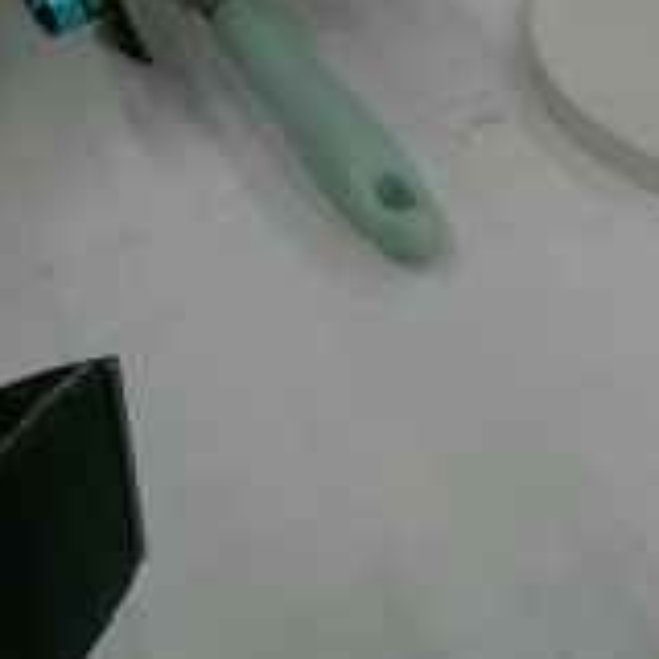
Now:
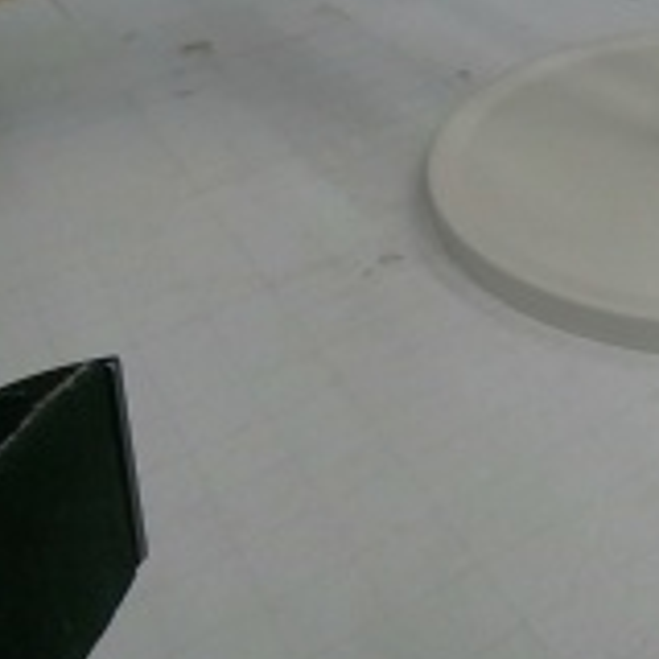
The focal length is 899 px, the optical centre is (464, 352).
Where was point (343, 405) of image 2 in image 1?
[433, 286]
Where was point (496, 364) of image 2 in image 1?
[607, 245]
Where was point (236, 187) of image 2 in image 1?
[314, 37]
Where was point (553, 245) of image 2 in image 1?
out of view
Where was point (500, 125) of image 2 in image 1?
out of view
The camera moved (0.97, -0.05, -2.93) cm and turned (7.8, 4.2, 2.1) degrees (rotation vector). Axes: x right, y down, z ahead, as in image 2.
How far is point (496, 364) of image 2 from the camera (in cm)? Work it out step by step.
Same point in image 1: (607, 245)
Lens distortion: small
Without the rotation = (607, 245) rotated by (-7.8, -4.2, -2.1) degrees = (538, 364)
Parallax in x = 538 - 496 = 42 px
Pixels from centre = 538 - 464 = 74 px
Depth = (focal length * move right - pixels from centre * move ahead) / parallax = (899 * 0.97 - 74 * (-2.93)) / 42 = (872.03 - (-216.82)) / 42 = 1088.85 / 42 = 25.9 cm
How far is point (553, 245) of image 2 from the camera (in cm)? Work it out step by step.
Same point in image 1: out of view, so can't triangulate
Estimated depth ≈ 28.7 cm
